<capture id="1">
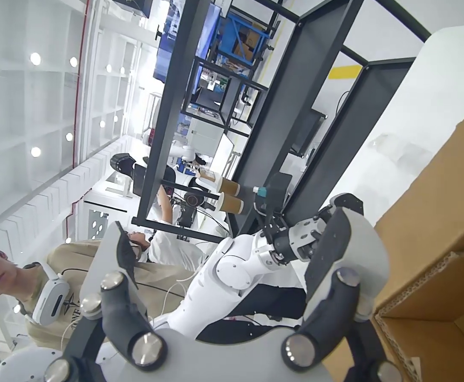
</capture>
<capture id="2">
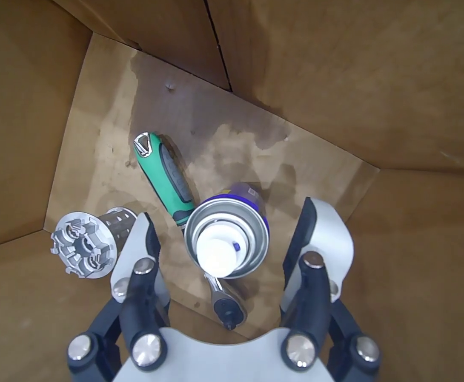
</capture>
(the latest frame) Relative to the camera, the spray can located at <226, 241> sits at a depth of 0.085 m.
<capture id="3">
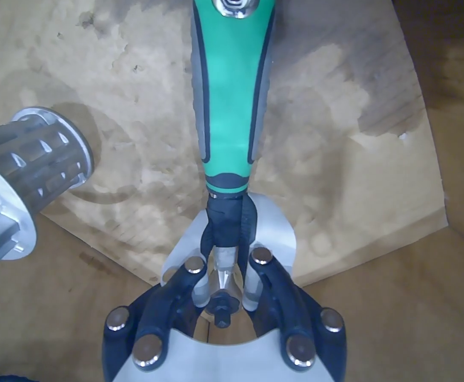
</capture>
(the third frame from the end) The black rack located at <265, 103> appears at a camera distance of 0.743 m.
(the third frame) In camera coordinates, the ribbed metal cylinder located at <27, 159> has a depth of 0.076 m.
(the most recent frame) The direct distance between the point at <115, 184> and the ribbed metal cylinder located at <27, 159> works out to 0.047 m.
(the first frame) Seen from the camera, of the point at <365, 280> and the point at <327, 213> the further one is the point at <327, 213>.
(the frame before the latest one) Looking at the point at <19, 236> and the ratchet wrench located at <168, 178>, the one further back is the point at <19, 236>.
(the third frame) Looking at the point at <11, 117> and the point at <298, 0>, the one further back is the point at <11, 117>.
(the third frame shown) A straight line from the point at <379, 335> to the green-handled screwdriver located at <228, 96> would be 0.157 m long.
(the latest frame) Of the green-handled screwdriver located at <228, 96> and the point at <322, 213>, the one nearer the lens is the green-handled screwdriver located at <228, 96>.
